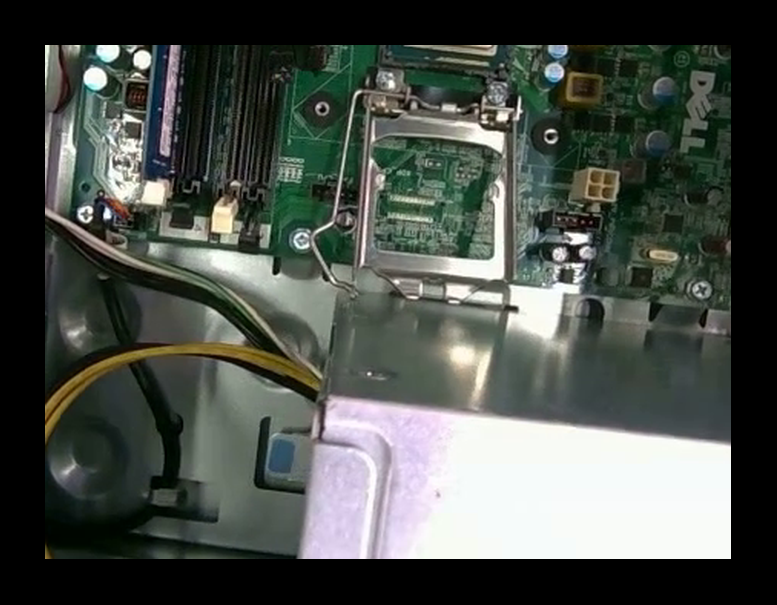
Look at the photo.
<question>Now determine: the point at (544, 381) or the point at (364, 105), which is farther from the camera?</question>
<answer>The point at (364, 105).</answer>
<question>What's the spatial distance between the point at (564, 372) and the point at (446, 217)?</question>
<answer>~4.5 inches.</answer>
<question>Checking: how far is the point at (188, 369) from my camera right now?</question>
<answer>~8.4 inches.</answer>
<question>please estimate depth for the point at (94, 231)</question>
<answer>~7.5 inches.</answer>
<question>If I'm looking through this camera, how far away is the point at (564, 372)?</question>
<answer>~3.9 inches.</answer>
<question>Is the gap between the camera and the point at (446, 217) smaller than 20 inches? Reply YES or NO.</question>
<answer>YES.</answer>
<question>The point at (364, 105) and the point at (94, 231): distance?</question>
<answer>~3.8 inches.</answer>
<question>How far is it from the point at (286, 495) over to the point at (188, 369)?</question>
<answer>~2.3 inches.</answer>
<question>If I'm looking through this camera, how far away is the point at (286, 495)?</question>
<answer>~8.7 inches.</answer>
